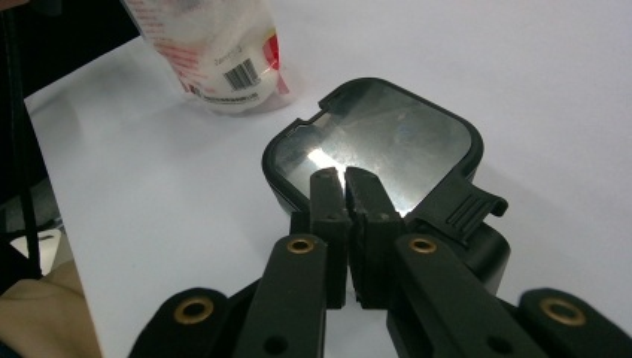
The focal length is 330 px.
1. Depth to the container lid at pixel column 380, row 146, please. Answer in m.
0.139m, roughly.
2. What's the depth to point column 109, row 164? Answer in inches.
That's 11.7in.
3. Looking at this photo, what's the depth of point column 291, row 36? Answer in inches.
Close to 14.1in.
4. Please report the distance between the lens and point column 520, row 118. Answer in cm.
Close to 23.2cm.
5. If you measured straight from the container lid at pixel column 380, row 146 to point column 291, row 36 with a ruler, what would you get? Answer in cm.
The distance is about 26.7cm.
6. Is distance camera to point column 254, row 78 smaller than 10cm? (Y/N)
N.
